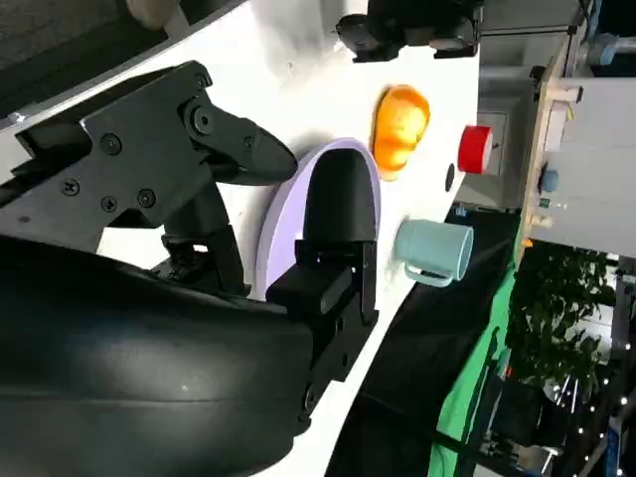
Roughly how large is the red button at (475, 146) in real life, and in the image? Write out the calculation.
Real span ≈ 9.5 cm
Edges: (475, 125), (475, 173)
Span in the image = 173 - 125 = 48 px
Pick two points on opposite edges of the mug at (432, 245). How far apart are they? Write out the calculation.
Real span ≈ 9.1 cm
Edges: (427, 284), (436, 222)
Span in the image = √((436 - 427)² + (284 - 222)²) = 63 px
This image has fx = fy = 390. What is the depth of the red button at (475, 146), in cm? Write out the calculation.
Depth = focal length · real span / span in the image = 390 · 9.5 / 48 = 77.2 cm
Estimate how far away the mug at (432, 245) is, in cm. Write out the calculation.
Depth = focal length · real span / span in the image = 390 · 9.1 / 63 = 56.3 cm
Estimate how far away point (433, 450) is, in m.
0.795
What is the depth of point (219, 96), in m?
0.242
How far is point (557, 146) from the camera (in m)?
1.851
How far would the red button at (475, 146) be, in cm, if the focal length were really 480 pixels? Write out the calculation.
Depth = focal length · real span / span in the image = 480 · 9.5 / 48 = 95.0 cm
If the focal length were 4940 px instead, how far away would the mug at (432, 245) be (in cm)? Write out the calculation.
Depth = focal length · real span / span in the image = 4940 · 9.1 / 63 = 713.6 cm
